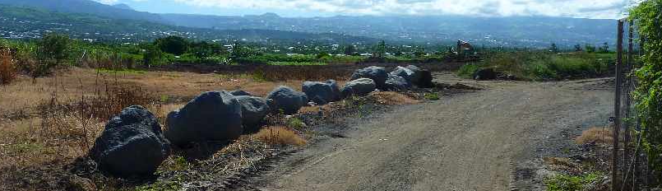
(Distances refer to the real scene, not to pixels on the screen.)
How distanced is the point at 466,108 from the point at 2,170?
1090cm

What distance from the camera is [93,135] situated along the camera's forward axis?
28.4 feet

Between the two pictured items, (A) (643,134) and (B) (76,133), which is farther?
(B) (76,133)

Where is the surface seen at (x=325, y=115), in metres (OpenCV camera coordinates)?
(-0.12, 0.42, 13.12)

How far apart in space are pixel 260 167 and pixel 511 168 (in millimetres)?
3429

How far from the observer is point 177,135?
9.17m

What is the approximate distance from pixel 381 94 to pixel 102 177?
10350 mm

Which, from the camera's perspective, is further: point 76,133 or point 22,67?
point 22,67

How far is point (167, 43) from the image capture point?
155 feet

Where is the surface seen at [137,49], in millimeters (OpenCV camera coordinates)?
(-13728, -3242, 43957)

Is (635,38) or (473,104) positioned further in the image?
(473,104)

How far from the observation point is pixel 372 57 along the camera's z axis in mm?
46637

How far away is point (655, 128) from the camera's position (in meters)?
4.48

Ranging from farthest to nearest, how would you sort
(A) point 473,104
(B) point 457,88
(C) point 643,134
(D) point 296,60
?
(D) point 296,60, (B) point 457,88, (A) point 473,104, (C) point 643,134

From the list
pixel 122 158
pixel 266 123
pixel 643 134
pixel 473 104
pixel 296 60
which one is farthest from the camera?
pixel 296 60

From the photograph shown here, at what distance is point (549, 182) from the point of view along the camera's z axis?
25.4 feet

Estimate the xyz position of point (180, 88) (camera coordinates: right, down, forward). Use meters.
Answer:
(-4.31, -0.20, 17.76)

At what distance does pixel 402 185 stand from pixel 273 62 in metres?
33.5

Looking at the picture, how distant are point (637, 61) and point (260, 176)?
477 centimetres

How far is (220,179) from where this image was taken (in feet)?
25.4

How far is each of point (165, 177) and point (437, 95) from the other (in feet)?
39.3

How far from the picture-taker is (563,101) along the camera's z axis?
17607mm

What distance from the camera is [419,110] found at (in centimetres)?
1473
